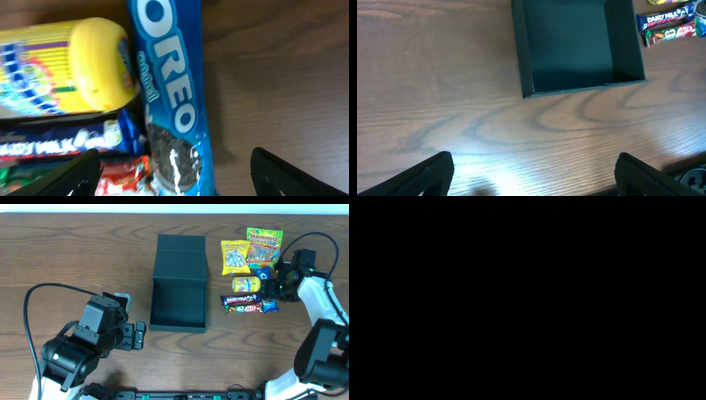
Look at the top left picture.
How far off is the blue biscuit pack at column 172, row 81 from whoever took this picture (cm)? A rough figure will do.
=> 10
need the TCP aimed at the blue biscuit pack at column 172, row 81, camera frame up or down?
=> up
